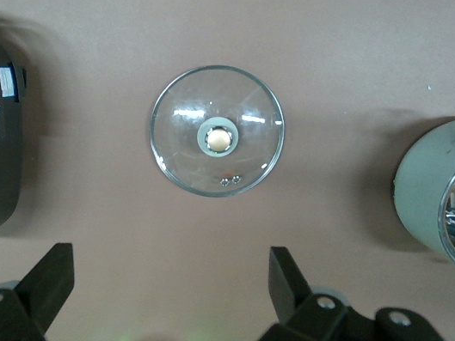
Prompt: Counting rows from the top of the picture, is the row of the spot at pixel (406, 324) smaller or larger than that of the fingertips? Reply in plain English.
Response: The row number is larger for the spot at pixel (406, 324).

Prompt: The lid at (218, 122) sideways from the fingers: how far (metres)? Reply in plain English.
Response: Roughly 0.052m right for the lid at (218, 122).

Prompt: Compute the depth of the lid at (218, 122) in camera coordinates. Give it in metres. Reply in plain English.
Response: About 0.561m.

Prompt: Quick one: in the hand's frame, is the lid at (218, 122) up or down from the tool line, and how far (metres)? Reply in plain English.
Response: Shift 0.054m up to line up.

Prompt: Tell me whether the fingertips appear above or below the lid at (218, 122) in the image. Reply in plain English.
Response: In the image, the fingertips are below the lid at (218, 122).

